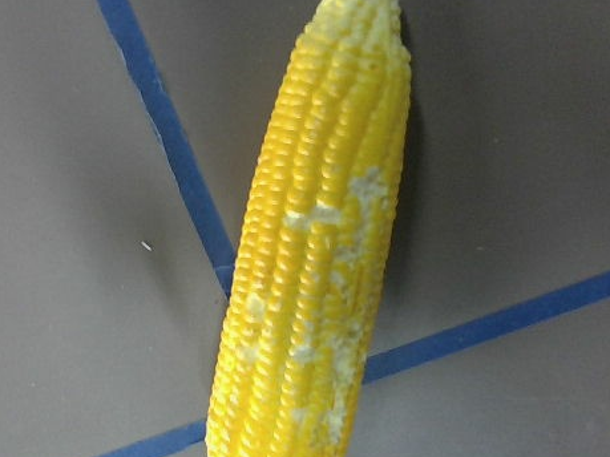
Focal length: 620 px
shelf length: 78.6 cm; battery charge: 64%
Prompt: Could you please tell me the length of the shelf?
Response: 78.6 cm

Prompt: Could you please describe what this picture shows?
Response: A yellow ear of corn with some pale, damaged-looking patches lies on a grey surface marked with blue lines.

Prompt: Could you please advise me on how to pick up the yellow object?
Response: Grip it gently around its middle.

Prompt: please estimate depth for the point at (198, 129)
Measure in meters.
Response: About 0.224 m

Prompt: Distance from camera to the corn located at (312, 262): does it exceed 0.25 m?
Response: Nope

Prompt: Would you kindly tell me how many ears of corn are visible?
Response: One

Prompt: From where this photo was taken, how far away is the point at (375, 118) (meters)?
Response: About 0.186 m

